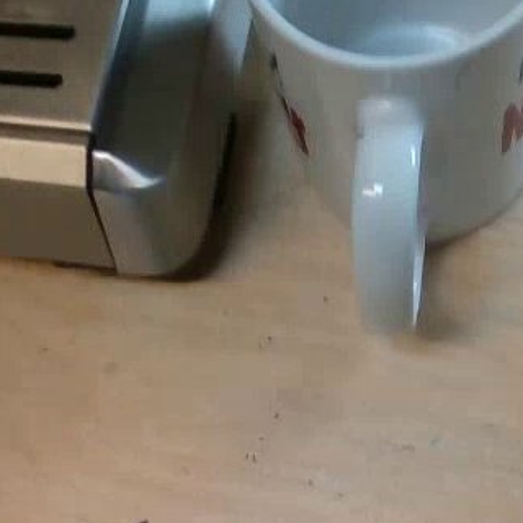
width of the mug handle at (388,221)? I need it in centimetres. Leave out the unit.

1.8

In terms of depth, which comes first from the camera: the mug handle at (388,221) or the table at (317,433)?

mug handle

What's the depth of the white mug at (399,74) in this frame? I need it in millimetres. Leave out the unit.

233

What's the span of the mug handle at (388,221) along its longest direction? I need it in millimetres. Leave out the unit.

63

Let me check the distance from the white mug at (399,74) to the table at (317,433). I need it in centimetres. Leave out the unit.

11.8

